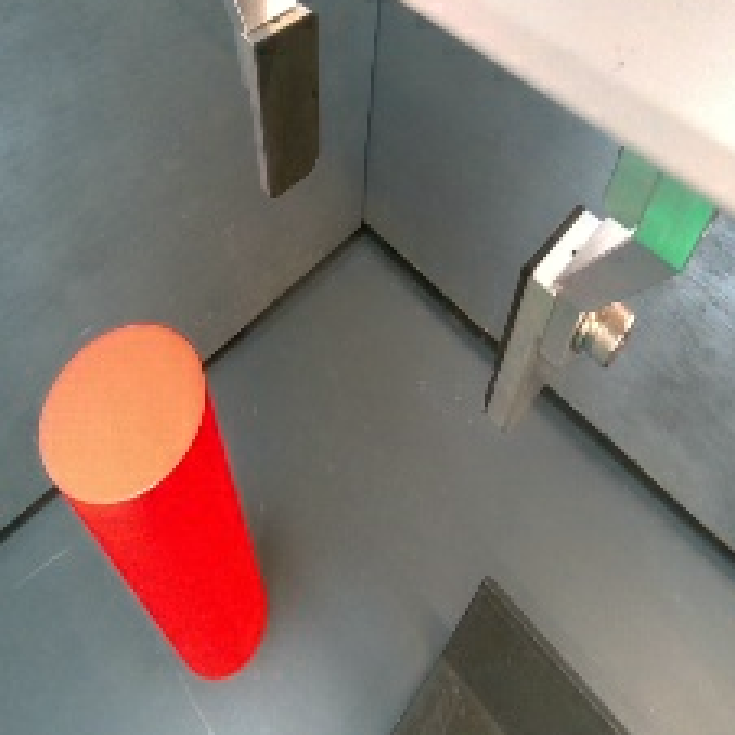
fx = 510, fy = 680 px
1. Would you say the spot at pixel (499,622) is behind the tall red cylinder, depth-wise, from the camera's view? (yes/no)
yes
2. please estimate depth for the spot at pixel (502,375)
About 134 mm from the camera.
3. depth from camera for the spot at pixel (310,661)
About 263 mm.
